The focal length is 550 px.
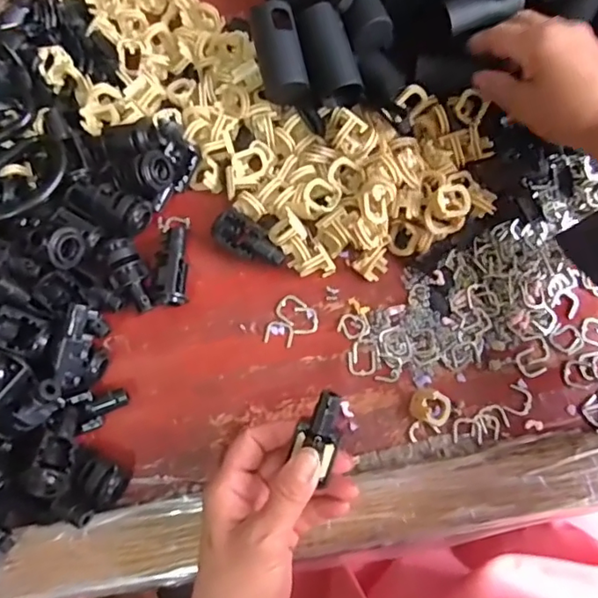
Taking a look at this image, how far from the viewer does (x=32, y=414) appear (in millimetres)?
320

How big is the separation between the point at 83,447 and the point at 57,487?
0.038 m

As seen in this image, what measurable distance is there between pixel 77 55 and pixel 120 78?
0.146ft

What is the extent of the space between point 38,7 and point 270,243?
0.263 metres

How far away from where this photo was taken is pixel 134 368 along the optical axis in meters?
0.375

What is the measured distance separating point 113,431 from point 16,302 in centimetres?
10.3

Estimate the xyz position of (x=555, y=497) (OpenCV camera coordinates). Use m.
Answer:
(0.163, 0.126, 0.347)

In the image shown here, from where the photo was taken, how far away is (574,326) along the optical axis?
0.390m

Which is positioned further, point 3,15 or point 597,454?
point 3,15

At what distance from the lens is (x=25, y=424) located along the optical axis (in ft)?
1.046

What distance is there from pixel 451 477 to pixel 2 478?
27.2 cm

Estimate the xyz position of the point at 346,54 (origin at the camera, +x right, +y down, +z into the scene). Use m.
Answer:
(0.032, -0.168, 0.375)

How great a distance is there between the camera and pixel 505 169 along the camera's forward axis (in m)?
0.393

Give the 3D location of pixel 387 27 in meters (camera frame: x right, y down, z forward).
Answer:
(0.060, -0.186, 0.373)

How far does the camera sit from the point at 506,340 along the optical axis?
1.261 feet

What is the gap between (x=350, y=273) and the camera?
0.393 metres

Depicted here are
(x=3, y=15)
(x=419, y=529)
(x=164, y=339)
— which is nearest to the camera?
(x=419, y=529)

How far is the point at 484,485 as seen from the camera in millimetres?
347

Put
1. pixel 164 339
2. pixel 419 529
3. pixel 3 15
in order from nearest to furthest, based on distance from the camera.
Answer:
1. pixel 419 529
2. pixel 164 339
3. pixel 3 15

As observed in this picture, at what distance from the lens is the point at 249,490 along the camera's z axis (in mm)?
301

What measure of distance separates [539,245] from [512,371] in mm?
93

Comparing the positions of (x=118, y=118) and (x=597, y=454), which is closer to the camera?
(x=597, y=454)
